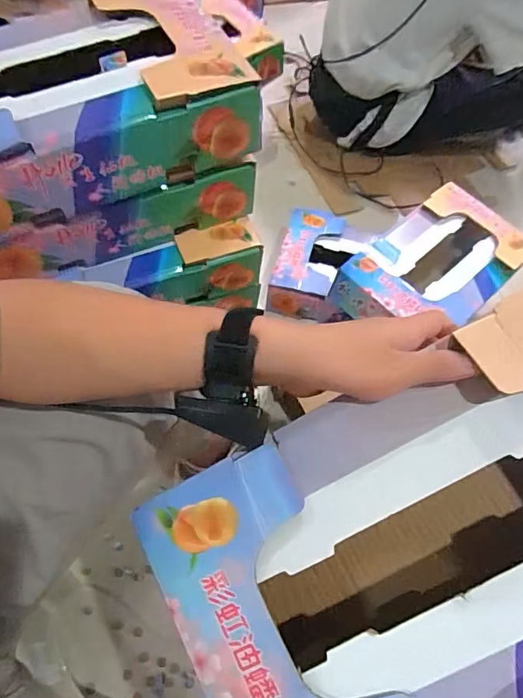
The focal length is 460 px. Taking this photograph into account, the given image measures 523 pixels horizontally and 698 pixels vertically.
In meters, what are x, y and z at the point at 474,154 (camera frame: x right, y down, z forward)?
(0.652, -0.582, 1.533)

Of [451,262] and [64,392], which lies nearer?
[64,392]

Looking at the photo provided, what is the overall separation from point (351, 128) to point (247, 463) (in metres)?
1.342

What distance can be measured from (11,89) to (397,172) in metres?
1.166

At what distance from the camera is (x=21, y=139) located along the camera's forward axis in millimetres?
528

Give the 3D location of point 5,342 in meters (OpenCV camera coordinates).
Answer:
(-0.190, -0.001, 0.332)

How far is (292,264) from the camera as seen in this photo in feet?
3.712

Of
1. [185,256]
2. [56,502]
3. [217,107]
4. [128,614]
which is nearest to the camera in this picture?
[56,502]

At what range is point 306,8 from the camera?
2.024 m

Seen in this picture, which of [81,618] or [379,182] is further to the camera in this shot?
[379,182]

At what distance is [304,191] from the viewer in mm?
1419

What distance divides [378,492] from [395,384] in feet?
0.257

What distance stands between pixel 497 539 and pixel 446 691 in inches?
5.34

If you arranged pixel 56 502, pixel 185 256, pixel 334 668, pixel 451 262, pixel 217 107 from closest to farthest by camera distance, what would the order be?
pixel 334 668 → pixel 56 502 → pixel 217 107 → pixel 185 256 → pixel 451 262

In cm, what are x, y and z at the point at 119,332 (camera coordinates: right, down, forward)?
(-10.8, -0.9, 34.2)

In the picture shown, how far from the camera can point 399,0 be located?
1194 mm

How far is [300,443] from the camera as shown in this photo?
0.345m

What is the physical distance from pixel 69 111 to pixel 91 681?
0.895 meters

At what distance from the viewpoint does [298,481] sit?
1.101 feet

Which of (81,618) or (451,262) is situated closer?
(81,618)

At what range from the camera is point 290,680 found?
290mm

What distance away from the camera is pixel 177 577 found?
32.8cm

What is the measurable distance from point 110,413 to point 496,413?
0.309 m
